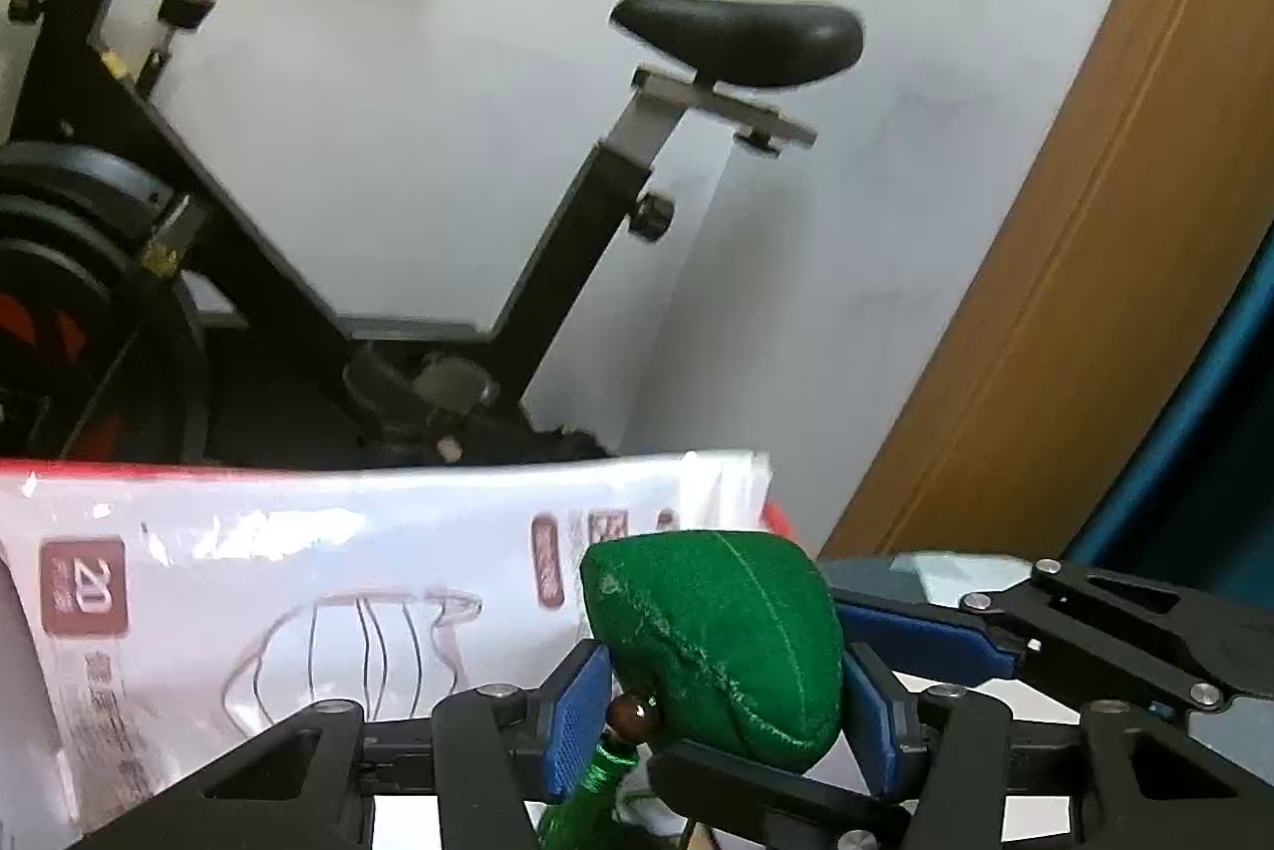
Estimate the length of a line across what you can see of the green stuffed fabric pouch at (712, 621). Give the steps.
Actual size ≈ 4.4 cm
Edge pixels: (710, 746), (714, 530)
Size in pixels = √((714 − 710)² + (746 − 530)²) = 216 px
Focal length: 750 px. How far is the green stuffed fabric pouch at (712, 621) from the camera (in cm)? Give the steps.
Distance from the camera = focal length × actual size ÷ size in pixels = 750 × 4.4 ÷ 216 = 15.3 cm
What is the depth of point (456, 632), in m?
0.22
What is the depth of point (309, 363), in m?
0.69
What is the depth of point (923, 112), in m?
0.69
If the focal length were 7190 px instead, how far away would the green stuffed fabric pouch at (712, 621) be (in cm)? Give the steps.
Distance from the camera = focal length × actual size ÷ size in pixels = 7190 × 4.4 ÷ 216 = 146.5 cm
